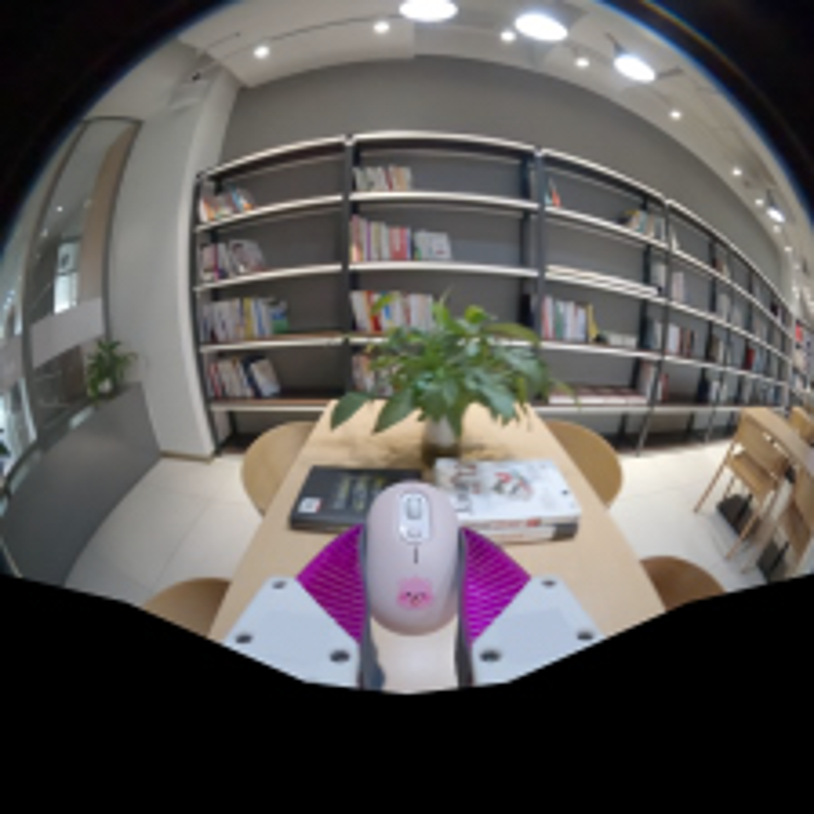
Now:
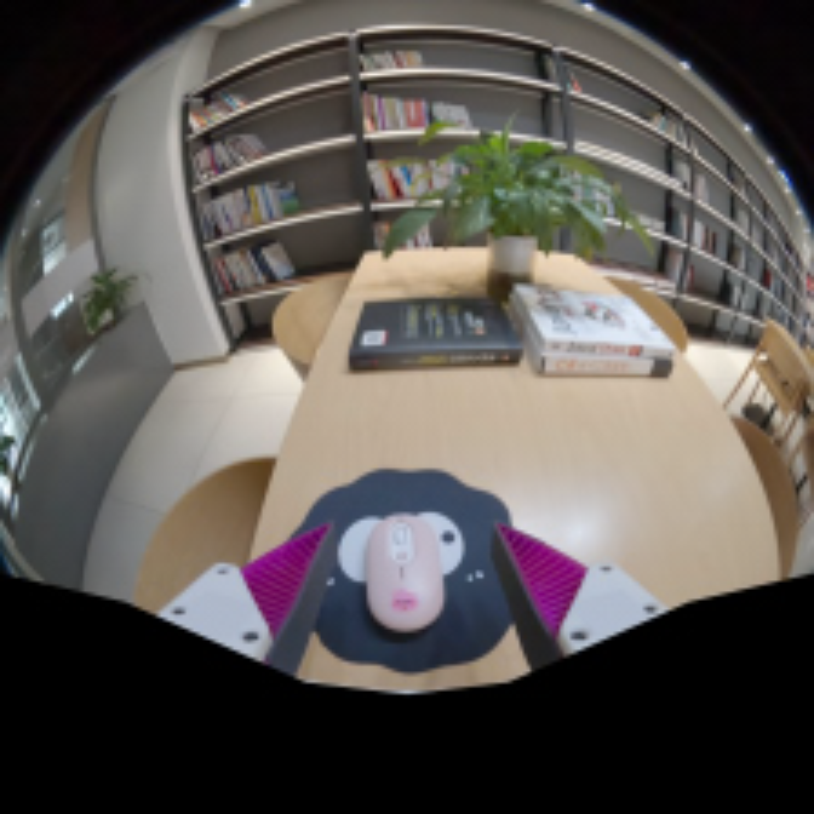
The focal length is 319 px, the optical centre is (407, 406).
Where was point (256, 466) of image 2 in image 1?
[214, 585]
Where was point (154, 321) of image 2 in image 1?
[147, 406]
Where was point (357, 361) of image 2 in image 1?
[295, 523]
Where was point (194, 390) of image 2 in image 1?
[177, 482]
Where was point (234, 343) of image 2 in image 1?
[219, 446]
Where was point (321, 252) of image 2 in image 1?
[305, 375]
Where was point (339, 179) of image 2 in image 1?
[327, 302]
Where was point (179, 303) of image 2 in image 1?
[172, 397]
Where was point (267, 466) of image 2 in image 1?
[222, 587]
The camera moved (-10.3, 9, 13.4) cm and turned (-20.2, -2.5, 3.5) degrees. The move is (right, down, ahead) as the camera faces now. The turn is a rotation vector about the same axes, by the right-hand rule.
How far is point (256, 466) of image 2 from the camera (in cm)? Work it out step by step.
Same point in image 1: (214, 585)
Lens distortion: too large to triangulate
Depth ~ 39.3 cm
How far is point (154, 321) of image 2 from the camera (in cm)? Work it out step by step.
Same point in image 1: (147, 406)
Lens distortion: too large to triangulate
Depth ~ 173.1 cm
